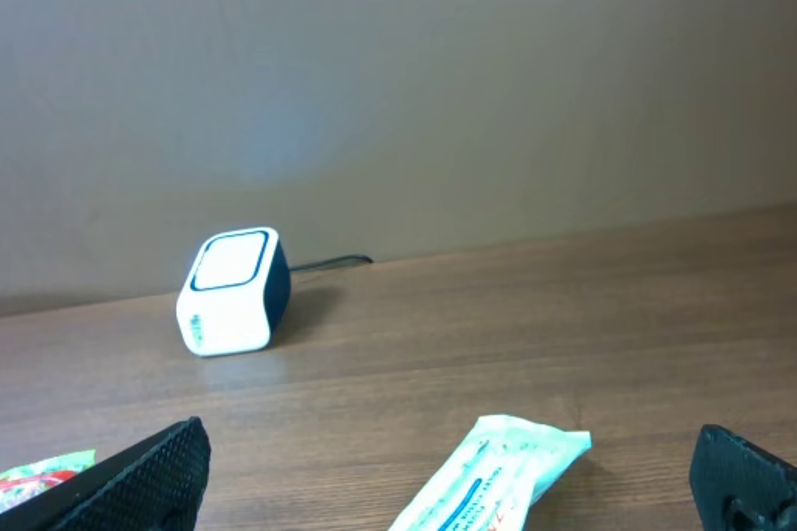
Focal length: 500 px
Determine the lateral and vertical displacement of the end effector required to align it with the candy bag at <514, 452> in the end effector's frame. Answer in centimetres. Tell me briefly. Move 3.6 centimetres right and 14.9 centimetres down.
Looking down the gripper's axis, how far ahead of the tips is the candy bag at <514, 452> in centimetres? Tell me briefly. 14.7 centimetres in the pointing direction.
